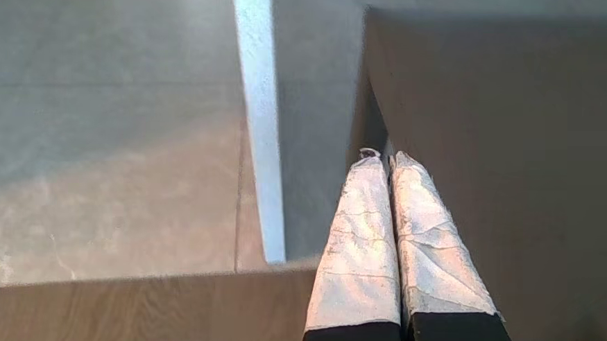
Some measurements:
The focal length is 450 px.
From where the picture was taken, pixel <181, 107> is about 125.2 cm away.
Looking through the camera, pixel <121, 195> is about 103.4 cm away.
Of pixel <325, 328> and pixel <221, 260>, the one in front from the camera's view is pixel <325, 328>.
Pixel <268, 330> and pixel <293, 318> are 5.0 cm apart.
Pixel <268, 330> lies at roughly 82.7 cm from the camera.
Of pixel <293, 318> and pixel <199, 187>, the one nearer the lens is pixel <293, 318>.
